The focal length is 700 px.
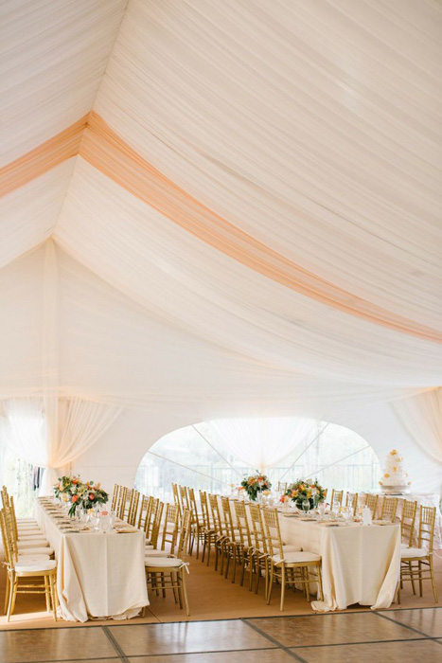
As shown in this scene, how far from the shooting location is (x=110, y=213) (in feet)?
25.4

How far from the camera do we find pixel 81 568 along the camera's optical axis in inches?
238

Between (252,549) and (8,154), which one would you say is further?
(252,549)

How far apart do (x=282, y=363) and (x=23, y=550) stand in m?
4.99

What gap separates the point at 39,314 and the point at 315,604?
18.4 feet

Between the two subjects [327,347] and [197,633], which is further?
[327,347]

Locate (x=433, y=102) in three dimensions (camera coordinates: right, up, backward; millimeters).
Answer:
(1100, 1186, -3652)

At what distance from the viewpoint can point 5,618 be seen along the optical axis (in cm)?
616

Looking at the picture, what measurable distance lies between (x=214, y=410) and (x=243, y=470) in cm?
231

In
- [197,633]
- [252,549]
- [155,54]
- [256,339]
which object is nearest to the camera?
[155,54]

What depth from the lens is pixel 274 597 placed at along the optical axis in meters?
7.18

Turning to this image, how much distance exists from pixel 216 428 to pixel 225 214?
25.6 ft

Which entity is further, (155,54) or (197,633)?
(197,633)

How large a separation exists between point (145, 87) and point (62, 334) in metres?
5.61

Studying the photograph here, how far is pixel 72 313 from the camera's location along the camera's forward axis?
10102 millimetres

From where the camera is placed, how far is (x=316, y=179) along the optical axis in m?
4.73

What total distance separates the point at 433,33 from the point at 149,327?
24.8 ft

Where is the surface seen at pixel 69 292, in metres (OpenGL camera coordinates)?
(-2.13, 0.55, -9.91)

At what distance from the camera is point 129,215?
741 cm

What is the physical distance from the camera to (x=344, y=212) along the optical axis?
4953 mm

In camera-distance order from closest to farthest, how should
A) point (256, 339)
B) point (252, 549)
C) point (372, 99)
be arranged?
point (372, 99) → point (252, 549) → point (256, 339)

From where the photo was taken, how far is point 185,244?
7.23m

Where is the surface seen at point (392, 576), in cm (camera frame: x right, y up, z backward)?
(161, -230, -661)
